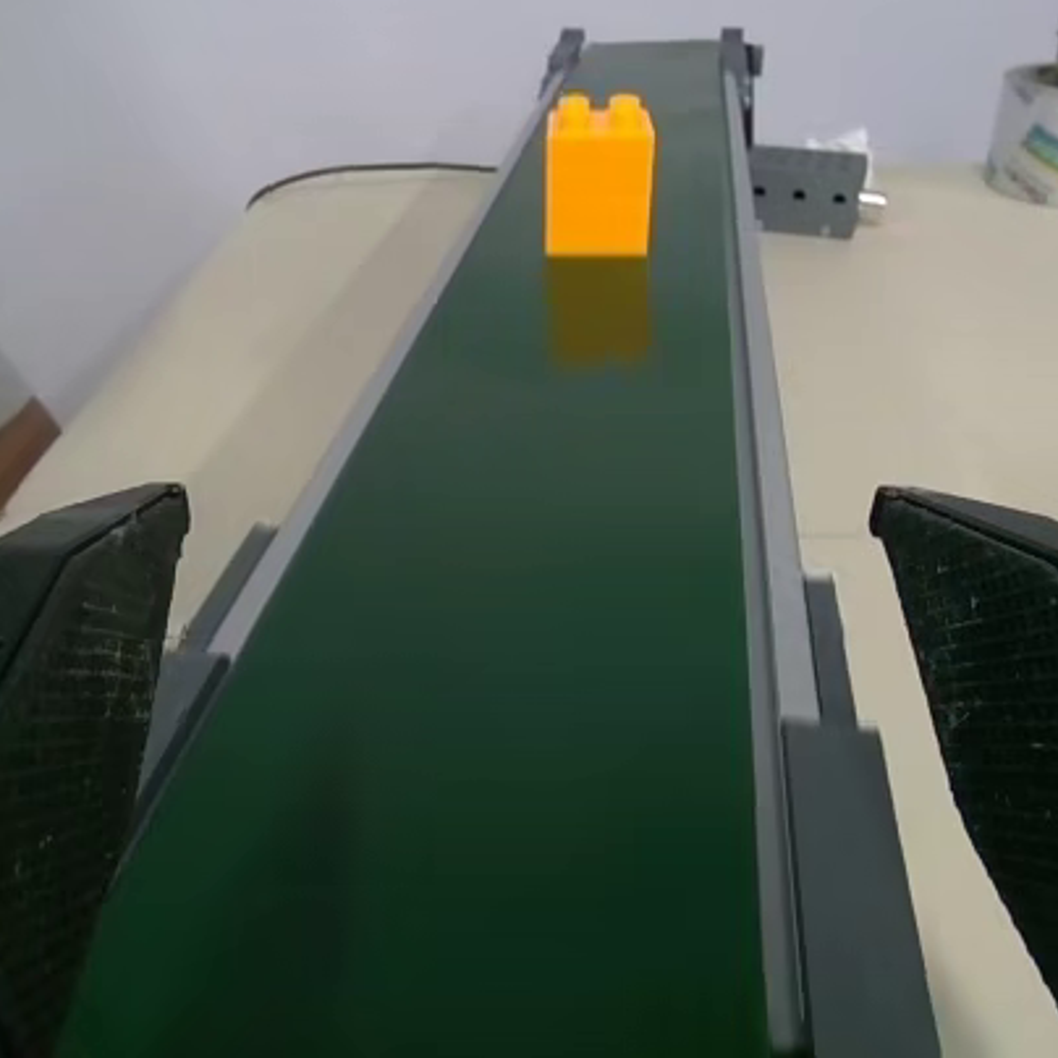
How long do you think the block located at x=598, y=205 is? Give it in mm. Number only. 40
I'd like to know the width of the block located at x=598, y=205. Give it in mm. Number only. 28
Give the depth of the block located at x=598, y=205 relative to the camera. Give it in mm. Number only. 288
